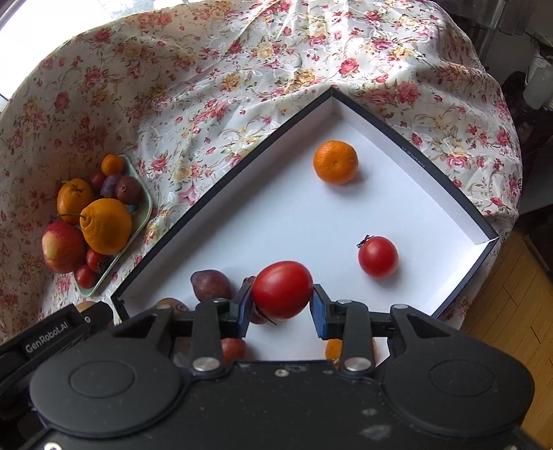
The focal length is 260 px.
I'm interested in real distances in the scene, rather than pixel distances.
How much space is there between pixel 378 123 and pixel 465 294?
187mm

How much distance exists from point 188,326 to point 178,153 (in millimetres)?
278

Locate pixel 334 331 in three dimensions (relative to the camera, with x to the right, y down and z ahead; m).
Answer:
(0.019, 0.039, 0.090)

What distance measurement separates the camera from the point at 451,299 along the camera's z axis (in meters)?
0.17

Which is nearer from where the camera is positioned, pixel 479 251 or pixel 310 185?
pixel 479 251

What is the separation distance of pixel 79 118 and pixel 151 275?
0.25m

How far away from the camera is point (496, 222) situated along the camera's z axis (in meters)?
0.21

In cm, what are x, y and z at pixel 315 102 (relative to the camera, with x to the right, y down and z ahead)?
(3.0, -12.2, 23.1)

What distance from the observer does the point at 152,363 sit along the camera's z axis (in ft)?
0.17

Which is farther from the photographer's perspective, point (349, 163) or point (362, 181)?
point (362, 181)

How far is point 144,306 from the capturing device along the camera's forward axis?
0.854 feet

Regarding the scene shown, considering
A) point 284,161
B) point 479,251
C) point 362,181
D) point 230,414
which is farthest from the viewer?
point 284,161

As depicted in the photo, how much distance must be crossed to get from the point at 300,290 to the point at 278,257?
0.406 feet

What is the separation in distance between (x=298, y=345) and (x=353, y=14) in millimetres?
405

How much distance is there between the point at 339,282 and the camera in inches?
8.86

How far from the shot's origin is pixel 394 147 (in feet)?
0.73

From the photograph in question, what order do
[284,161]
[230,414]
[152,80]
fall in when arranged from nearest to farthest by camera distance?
[230,414] → [284,161] → [152,80]

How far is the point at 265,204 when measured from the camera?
0.843 feet

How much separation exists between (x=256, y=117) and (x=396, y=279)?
0.23 meters

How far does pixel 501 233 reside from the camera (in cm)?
21.7

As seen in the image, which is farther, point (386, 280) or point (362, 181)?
point (362, 181)

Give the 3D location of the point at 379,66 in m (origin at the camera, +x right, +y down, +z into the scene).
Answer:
(0.103, -0.173, 0.224)

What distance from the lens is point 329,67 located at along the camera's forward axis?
0.27 meters
